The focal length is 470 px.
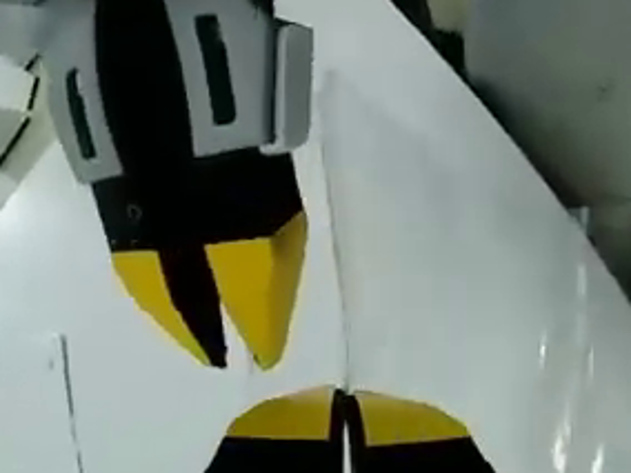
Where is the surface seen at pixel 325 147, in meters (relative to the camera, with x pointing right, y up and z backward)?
(0.009, 0.078, -0.412)

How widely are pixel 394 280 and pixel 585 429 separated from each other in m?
0.169

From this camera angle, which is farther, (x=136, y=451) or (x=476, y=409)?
(x=136, y=451)

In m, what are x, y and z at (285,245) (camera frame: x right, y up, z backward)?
(-0.008, -0.003, -0.130)

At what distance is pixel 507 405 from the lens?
26.0 cm

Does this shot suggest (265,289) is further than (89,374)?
No

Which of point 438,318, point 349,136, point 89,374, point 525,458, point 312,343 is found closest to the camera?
point 525,458

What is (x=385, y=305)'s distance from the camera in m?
0.332

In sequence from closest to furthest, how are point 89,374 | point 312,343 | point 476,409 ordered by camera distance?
1. point 476,409
2. point 312,343
3. point 89,374

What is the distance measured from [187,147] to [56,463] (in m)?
0.599

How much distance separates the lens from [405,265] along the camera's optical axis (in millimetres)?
333

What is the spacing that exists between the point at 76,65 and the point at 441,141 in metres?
0.283

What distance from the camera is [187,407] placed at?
0.409 m

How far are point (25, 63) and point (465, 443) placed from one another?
17.797ft

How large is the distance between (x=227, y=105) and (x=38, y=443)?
2.225 ft

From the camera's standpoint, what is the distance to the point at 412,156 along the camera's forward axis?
14.07 inches

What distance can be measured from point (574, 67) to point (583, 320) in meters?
0.155

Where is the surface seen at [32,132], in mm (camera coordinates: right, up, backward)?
(-2329, 769, -3277)

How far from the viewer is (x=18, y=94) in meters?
3.484

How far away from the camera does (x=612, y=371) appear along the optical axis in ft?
0.751

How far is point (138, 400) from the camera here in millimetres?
451

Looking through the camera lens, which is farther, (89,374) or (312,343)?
(89,374)

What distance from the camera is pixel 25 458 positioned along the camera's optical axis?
0.568 meters
